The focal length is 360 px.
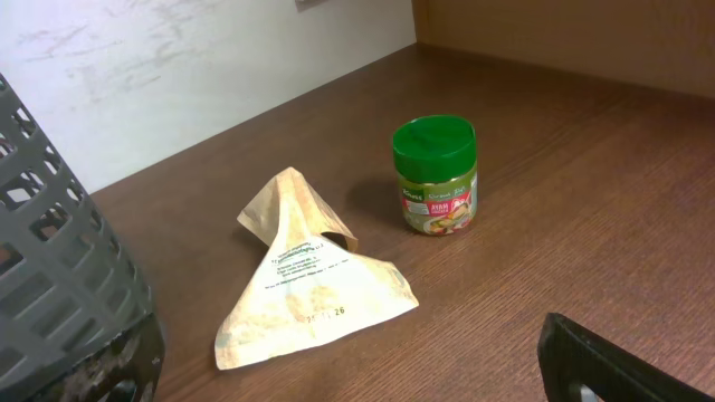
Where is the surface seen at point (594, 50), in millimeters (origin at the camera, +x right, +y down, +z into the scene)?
(313, -193, 466)

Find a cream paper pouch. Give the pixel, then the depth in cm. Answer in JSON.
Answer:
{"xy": [307, 274], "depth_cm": 24.7}

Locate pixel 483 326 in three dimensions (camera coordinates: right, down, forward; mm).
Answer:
(89, 88, 250)

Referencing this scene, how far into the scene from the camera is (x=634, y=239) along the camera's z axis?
27.6cm

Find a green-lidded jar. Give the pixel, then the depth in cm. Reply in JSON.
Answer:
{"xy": [435, 173], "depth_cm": 27.7}

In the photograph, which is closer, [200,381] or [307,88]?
[200,381]

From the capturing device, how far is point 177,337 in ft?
0.987

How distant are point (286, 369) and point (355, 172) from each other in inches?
9.17

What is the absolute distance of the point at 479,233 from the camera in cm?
31.4

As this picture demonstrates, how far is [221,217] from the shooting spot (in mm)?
419

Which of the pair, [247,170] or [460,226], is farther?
[247,170]

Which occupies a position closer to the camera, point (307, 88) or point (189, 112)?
point (189, 112)

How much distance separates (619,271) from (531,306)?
0.232 ft

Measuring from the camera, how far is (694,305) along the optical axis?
0.230 meters

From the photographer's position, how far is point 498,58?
1.921ft

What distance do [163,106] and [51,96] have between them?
0.131 m

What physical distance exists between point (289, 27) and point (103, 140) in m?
0.331

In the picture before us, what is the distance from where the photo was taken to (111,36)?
47.3 cm

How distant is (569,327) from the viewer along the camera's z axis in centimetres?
7.9
